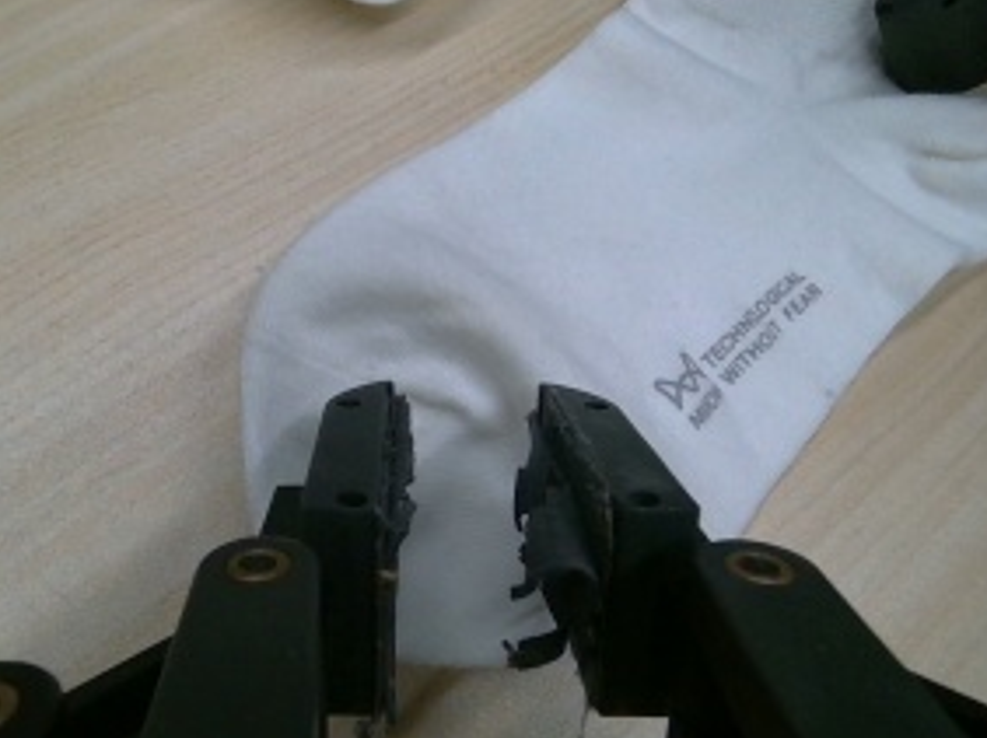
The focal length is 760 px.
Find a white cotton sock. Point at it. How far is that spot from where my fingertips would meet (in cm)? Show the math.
Where the fingertips would meet: pixel (471, 456), depth ≈ 11.2 cm
White cotton sock: pixel (666, 243), depth ≈ 14.0 cm
Ahead = object depth − fingertip depth = 14.0 − 11.2 = 2.8 cm
Right of the fingertips ≈ 3.9 cm
Down from the fingertips ≈ -3.8 cm
Total distance = √(ahead² + right² + down²) = √(2.8² + 3.9² + (-3.8)²) = 6.1 cm
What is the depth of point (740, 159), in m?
0.150
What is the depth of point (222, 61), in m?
0.141
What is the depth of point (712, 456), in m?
0.114
